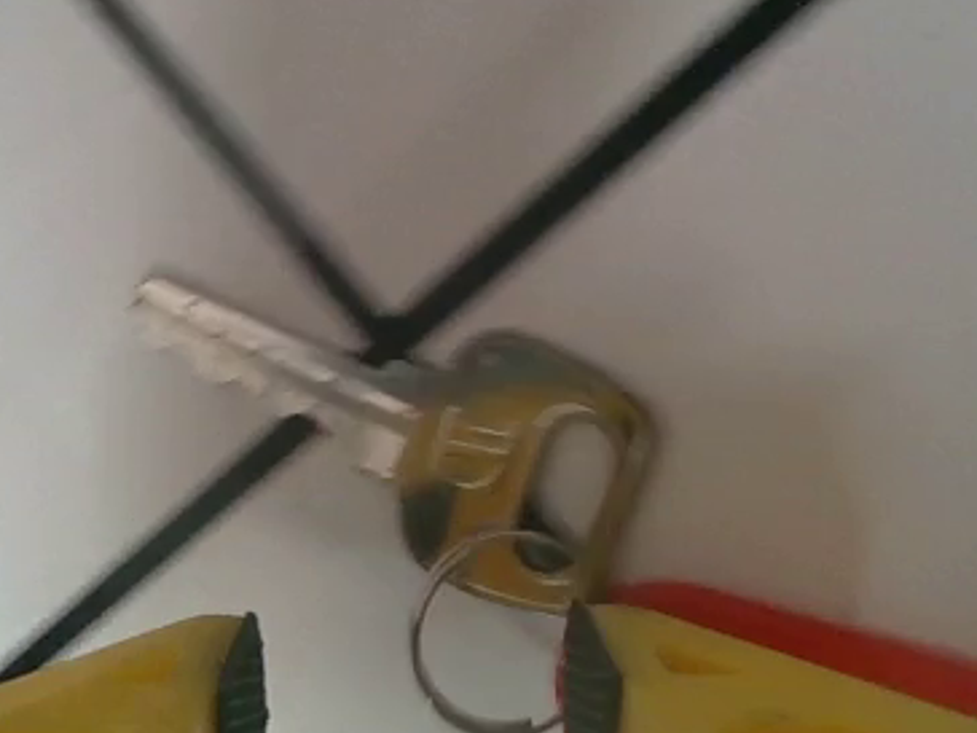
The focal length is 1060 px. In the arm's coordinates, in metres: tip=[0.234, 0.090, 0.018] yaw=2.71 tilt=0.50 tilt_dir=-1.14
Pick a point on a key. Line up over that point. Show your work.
Key: pixel (385, 398)
Where the gripper would land: (452, 618)
Offset right in the image ≈ -0.006 m
Offset up in the image ≈ 0.022 m
Image right, in the arm's axes = (cos(yaw), sin(yaw)) = (cos(2.71), sin(2.71)) = (-0.908, 0.418)
Image up, in the arm's axes = (-sin(yaw), cos(yaw)) = (-0.418, -0.908)
Move = offset right × image right + offset up × image up = -0.006 × (-0.908, 0.418) + 0.022 × (-0.418, -0.908) = (-0.004, -0.022) m
Goal = tip + move = (0.234, 0.090) + (-0.004, -0.022) = (0.230, 0.068) m
Length of the move = √((-0.004)² + (-0.022)²) = 0.022 m
Lined up already (within 0.02 m)? 0.022 ≥ 0.02, so no
